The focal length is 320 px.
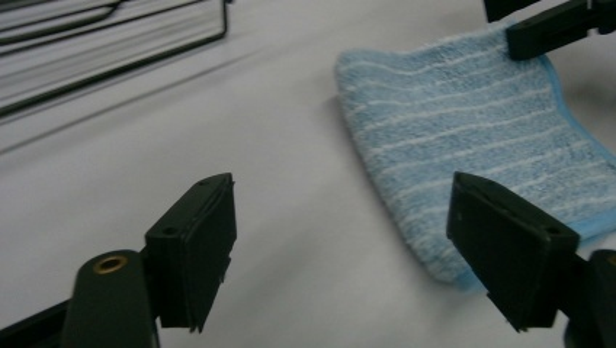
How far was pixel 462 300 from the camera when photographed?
0.150m

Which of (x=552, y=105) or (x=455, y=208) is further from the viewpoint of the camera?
(x=552, y=105)

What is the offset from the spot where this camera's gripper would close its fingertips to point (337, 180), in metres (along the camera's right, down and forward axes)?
(0.007, -0.004, 0.065)

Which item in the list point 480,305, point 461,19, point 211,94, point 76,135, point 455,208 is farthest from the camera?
point 461,19

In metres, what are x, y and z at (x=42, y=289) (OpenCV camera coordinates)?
(-0.111, 0.048, 0.131)

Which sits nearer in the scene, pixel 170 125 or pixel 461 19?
pixel 170 125

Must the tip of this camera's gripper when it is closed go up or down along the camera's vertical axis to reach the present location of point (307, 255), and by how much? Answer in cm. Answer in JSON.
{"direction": "down", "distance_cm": 3.2}

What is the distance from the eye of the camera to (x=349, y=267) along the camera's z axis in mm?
153

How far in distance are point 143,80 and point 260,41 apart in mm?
89

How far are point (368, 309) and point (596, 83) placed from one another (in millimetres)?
282

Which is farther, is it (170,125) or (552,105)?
(552,105)

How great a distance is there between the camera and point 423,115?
7.35 inches

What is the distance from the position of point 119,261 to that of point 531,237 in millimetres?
89

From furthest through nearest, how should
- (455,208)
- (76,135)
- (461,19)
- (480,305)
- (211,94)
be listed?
(461,19) → (211,94) → (76,135) → (480,305) → (455,208)

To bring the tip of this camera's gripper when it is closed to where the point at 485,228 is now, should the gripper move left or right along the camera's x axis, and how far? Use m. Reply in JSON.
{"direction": "right", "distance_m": 0.037}

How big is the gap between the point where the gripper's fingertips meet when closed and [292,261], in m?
0.054

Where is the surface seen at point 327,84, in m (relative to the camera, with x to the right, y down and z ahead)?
(0.013, -0.063, 0.221)

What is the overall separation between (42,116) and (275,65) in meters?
0.143

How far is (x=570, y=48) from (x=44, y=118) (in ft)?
1.354

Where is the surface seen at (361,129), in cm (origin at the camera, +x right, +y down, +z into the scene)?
(3.0, -2.5, 17.9)

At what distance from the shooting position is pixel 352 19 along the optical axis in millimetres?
269

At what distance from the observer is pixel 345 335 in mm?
136

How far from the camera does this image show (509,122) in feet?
0.643

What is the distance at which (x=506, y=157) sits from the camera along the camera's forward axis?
0.184 meters

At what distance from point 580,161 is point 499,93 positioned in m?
0.062

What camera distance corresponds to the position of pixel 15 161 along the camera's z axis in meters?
0.161

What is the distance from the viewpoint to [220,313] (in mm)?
135
